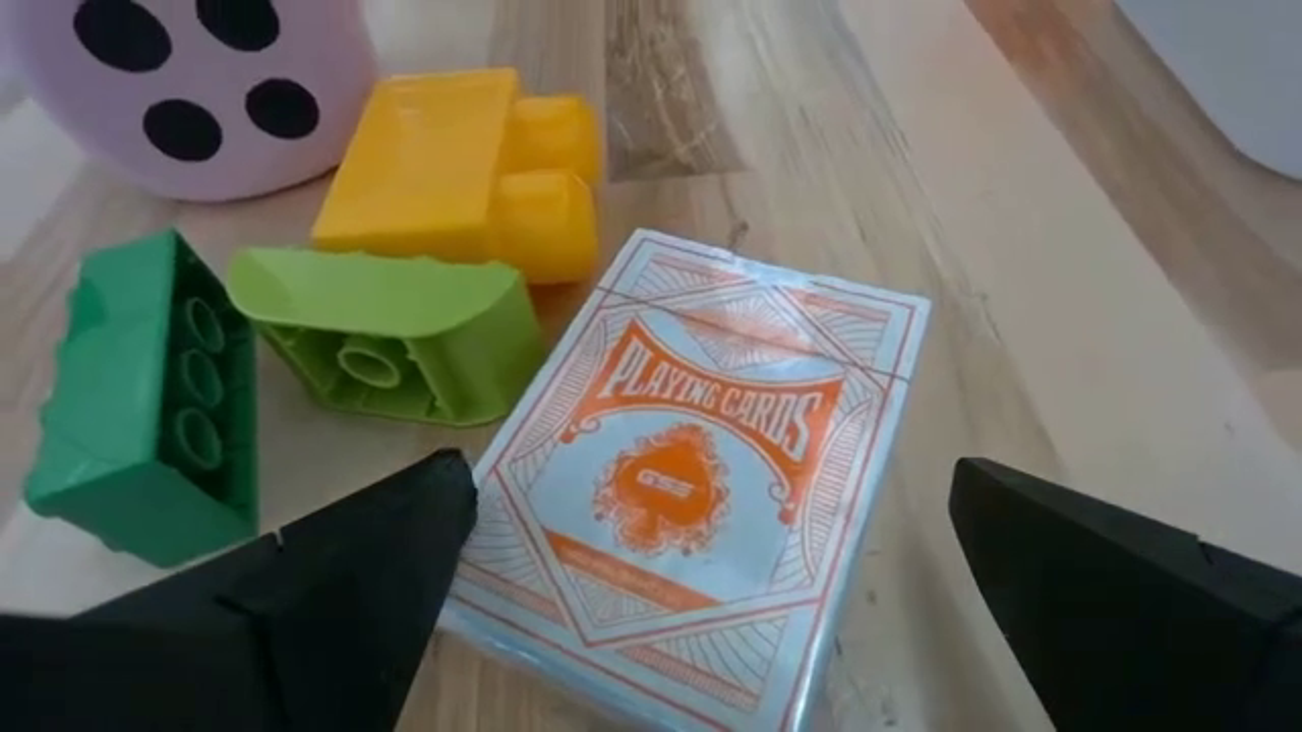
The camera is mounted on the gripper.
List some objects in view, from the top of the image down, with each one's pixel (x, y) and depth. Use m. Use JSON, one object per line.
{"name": "pink black-spotted object", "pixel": [198, 100], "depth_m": 0.173}
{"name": "yellow toy block", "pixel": [450, 167], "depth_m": 0.149}
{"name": "light green toy block", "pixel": [428, 340], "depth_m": 0.123}
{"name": "dark green toy block", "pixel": [149, 417], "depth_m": 0.113}
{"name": "orange playing card box", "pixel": [676, 507], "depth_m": 0.109}

